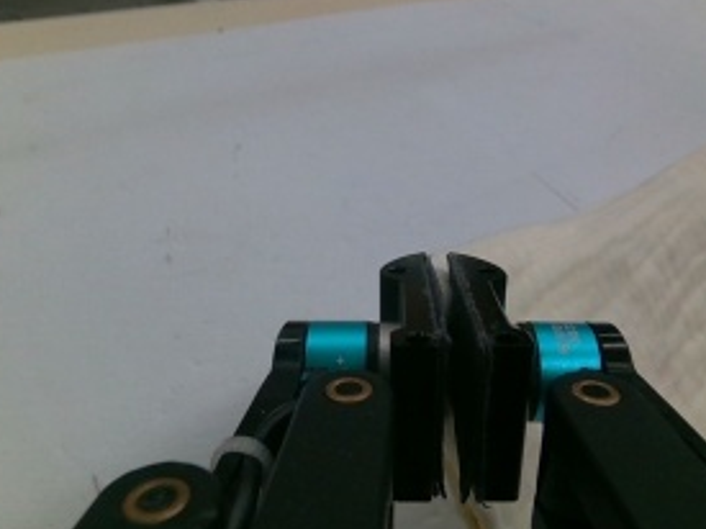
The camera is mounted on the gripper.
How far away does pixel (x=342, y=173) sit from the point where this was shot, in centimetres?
Approx. 21.7 cm.
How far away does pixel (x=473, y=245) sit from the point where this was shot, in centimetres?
Approx. 19.7 cm.
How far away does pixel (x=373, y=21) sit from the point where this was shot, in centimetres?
Approx. 31.5 cm.
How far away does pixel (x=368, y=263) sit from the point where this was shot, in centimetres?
Approx. 18.6 cm.
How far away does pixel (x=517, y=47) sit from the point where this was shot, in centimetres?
Approx. 31.8 cm.
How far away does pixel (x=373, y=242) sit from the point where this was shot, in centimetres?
Approx. 19.3 cm.
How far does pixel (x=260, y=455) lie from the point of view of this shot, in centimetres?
Approx. 6.7 cm.
